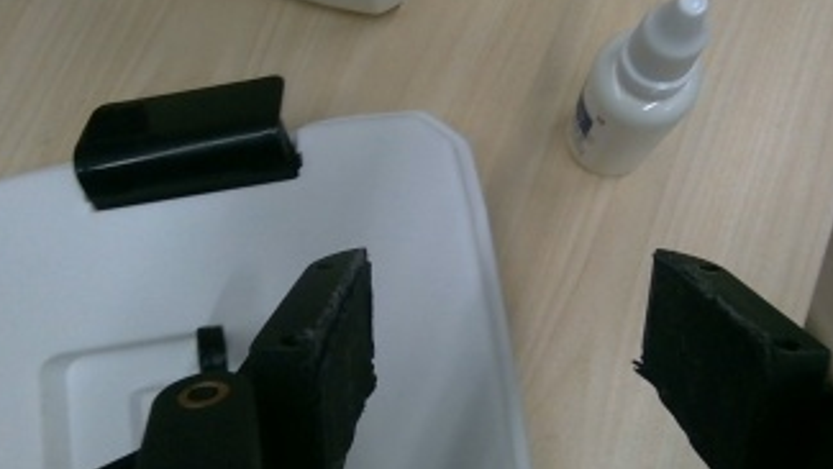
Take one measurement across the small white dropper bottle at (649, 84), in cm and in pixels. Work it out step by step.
True size ≈ 2.8 cm
Endpoints: (609, 44), (681, 116)
Size in the image = √((681 - 609)² + (116 - 44)²) = 102 px
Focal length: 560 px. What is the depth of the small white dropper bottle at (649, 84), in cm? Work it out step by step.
Depth = focal length × true size / size in the image = 560 × 2.8 / 102 = 15.4 cm
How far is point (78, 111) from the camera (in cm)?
21.3
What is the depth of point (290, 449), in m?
0.073
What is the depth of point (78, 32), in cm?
21.8
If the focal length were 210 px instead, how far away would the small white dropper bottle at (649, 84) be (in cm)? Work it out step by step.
Depth = focal length × true size / size in the image = 210 × 2.8 / 102 = 5.8 cm
